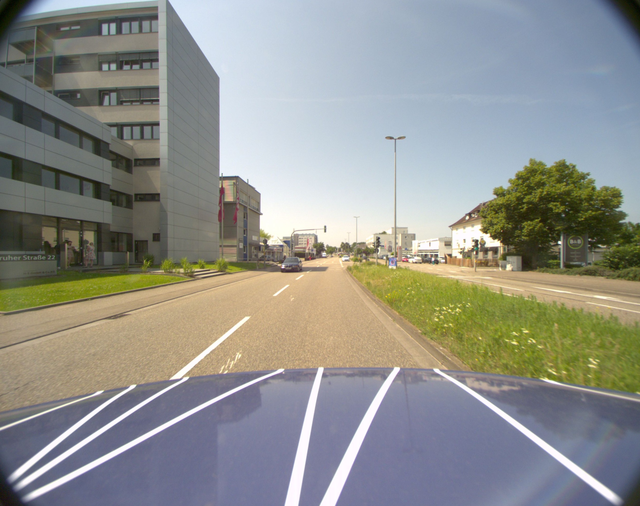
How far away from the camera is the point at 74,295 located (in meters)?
8.09

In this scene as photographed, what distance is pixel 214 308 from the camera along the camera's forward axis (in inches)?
285

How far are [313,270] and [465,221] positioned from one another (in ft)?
147

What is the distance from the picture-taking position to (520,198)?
2074 centimetres

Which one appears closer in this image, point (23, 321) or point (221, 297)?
point (23, 321)

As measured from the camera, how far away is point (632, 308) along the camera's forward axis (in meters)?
7.62

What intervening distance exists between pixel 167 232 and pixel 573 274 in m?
33.5

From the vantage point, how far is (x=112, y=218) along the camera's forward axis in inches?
753

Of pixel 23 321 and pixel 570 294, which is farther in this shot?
pixel 570 294

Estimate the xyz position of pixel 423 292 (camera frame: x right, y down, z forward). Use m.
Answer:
(3.46, 1.26, 7.60)

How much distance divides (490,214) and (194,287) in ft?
89.9

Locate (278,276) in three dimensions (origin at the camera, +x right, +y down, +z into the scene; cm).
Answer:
(-344, 165, 1792)

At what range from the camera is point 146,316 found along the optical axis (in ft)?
21.1

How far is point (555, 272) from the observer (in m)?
18.7

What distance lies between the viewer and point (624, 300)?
360 inches

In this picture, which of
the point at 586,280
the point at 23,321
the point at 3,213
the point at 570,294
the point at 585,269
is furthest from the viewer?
the point at 585,269

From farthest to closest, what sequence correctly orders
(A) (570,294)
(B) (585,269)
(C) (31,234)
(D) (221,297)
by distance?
(B) (585,269), (C) (31,234), (A) (570,294), (D) (221,297)

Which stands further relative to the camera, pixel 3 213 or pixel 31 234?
pixel 31 234

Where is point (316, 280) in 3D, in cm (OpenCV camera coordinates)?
(-31, 160, 1446)

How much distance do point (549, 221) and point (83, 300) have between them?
31.3m

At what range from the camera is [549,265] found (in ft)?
66.9

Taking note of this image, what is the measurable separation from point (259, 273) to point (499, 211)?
24.8 metres

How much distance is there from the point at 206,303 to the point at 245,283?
558 cm
